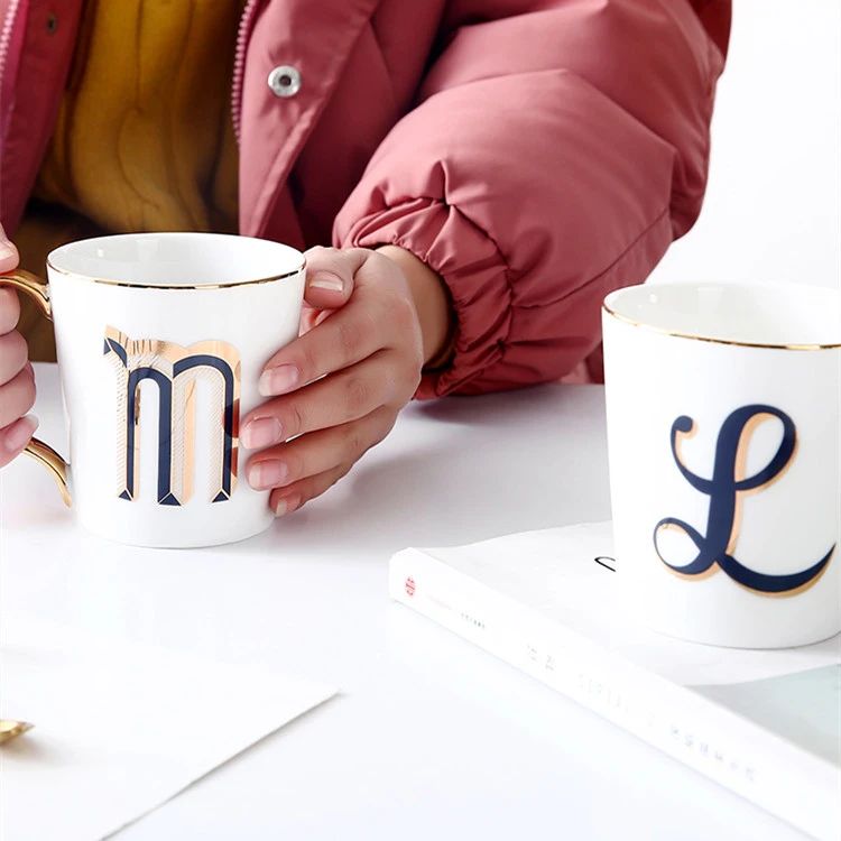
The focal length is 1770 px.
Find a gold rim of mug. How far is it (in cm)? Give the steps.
Position in the image: (175, 287)
Edge pixels: (47, 267), (298, 274)
Size in the image = √((298 - 47)² + (274 - 267)²) = 251 px
Actual size ≈ 8.7 cm
Distance = focal length × actual size / size in the image = 1770 × 8.7 / 251 = 61.4 cm
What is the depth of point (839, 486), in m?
0.547
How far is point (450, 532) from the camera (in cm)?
66.9
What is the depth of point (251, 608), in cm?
60.3
